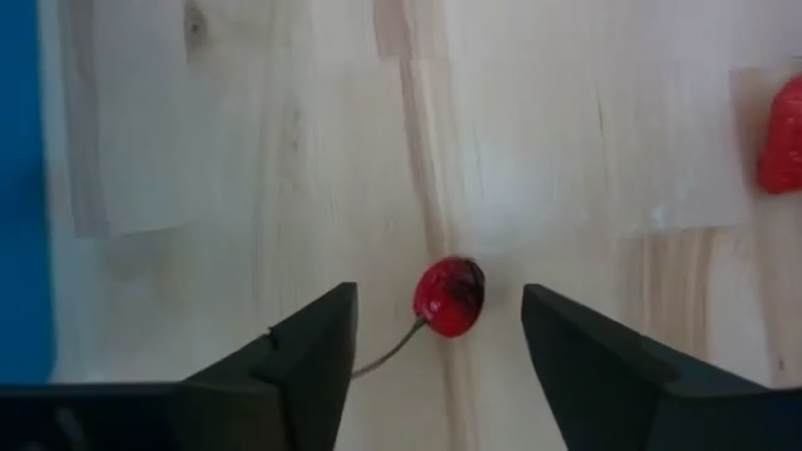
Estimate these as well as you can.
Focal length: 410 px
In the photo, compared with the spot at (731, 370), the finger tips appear higher.
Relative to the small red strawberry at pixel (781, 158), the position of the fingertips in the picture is lower.
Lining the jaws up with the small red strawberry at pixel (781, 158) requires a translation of 10.2 cm right and 3.4 cm up.
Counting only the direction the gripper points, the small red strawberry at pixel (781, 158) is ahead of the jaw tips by 2.4 cm.
